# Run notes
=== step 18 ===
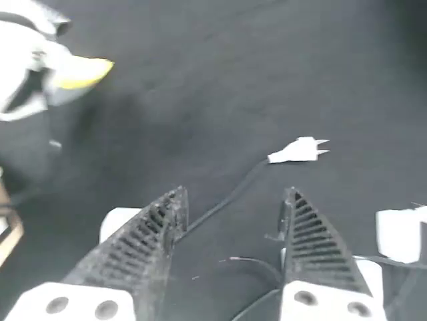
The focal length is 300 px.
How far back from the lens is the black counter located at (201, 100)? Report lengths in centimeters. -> ~29.5 cm
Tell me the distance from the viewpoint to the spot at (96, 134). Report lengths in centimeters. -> ~27.5 cm
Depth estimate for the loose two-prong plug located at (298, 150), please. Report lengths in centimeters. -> ~30.9 cm
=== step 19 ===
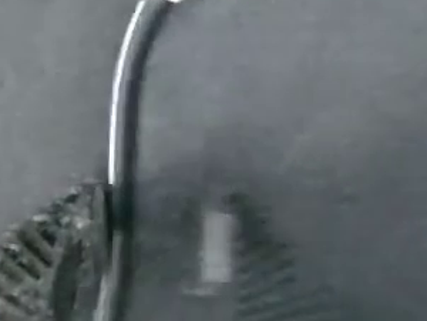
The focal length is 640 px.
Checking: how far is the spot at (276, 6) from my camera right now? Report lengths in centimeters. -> ~10.6 cm
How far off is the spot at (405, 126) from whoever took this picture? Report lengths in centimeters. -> ~11.1 cm
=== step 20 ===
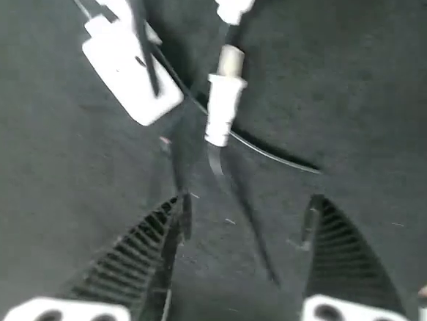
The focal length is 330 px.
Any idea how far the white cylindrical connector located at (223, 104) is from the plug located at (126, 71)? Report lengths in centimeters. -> ~5.6 cm
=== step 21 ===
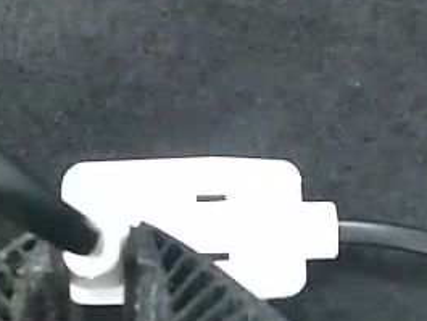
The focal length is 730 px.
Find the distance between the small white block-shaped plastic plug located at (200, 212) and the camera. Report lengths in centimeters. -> ~14.2 cm
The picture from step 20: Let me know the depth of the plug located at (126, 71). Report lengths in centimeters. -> ~18.1 cm
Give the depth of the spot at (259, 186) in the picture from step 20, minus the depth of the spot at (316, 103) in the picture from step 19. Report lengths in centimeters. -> 10.6 cm
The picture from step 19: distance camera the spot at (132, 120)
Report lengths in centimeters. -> ~11.1 cm
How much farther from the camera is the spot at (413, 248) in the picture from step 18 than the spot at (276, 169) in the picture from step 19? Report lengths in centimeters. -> 22.6 cm
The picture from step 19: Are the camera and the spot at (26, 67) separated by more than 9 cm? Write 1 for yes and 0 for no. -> 1
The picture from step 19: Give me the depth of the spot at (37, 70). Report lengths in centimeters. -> ~10.8 cm
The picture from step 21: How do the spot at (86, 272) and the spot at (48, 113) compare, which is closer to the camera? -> the spot at (86, 272)
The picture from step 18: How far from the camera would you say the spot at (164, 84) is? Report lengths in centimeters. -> ~28.8 cm
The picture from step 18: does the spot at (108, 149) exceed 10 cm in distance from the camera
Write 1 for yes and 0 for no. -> 1
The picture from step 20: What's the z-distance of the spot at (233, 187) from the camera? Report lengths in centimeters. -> ~21.9 cm
